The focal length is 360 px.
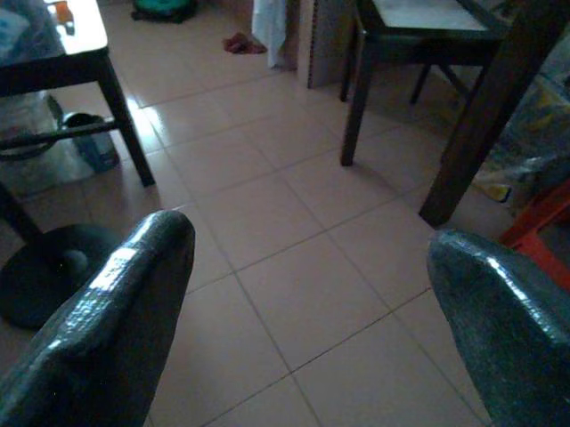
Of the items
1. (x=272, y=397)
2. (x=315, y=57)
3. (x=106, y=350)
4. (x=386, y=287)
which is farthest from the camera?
(x=315, y=57)

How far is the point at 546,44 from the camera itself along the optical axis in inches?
25.20

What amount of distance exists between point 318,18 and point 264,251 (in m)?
0.89

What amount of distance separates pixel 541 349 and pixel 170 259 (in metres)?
0.07

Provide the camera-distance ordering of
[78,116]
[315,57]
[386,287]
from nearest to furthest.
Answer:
1. [386,287]
2. [78,116]
3. [315,57]

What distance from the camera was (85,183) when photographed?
1.11m

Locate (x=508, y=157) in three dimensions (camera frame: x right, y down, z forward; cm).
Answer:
(64.1, -15.5, 106.0)

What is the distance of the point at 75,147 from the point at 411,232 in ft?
3.29

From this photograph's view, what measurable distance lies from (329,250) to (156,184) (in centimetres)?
56.4

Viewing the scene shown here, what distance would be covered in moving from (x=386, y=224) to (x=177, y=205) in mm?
609

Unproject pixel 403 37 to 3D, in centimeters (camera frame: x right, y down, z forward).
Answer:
(28.4, -42.3, 89.3)

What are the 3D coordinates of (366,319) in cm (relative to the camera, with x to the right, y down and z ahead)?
(18.6, 26.0, 86.4)

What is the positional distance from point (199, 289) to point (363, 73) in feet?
2.31

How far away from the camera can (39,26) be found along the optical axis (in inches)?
28.28

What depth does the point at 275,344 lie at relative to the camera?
2.699 feet

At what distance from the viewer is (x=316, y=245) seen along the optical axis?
0.99 m

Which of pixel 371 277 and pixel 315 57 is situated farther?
pixel 315 57

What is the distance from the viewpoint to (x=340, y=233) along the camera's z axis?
102.1 cm

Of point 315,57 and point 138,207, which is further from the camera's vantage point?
point 315,57

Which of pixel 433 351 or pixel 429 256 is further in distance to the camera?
pixel 433 351

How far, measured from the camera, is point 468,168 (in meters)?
0.88

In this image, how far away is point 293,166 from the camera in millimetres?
1193

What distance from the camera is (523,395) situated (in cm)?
6.5
